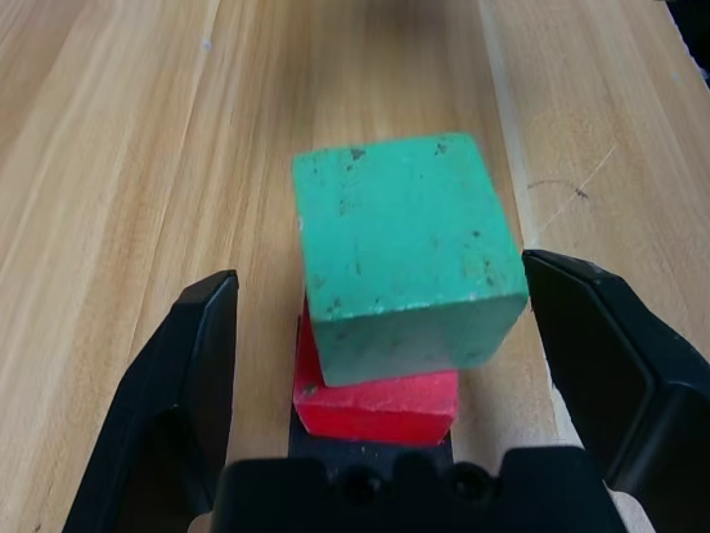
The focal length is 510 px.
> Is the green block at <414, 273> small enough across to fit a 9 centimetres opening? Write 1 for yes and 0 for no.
1
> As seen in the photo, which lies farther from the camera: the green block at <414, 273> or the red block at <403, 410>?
red block
